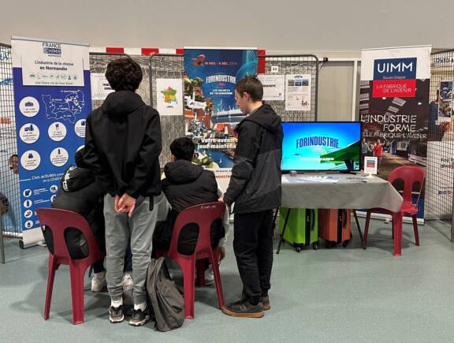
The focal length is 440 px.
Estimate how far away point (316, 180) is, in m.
3.90
